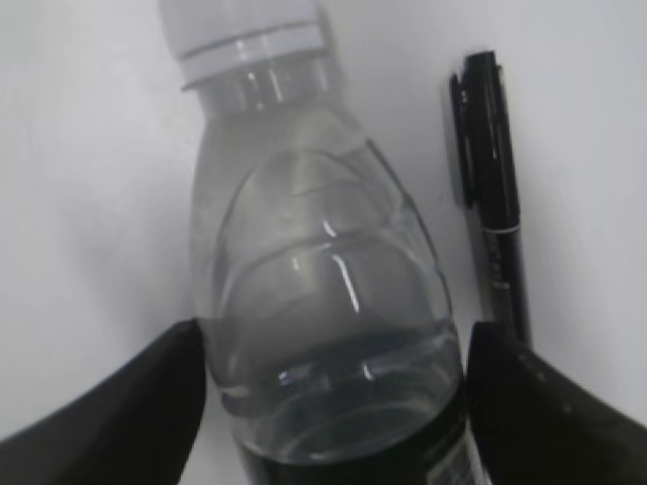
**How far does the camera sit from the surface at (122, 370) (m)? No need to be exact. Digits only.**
0.09

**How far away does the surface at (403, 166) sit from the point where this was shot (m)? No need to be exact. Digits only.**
0.14

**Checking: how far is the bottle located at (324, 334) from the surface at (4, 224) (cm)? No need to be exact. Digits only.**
9

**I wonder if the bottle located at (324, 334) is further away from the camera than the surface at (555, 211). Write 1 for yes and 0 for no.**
0

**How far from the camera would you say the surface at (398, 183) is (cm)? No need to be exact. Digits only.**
14

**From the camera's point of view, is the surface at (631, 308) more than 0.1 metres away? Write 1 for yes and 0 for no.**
1

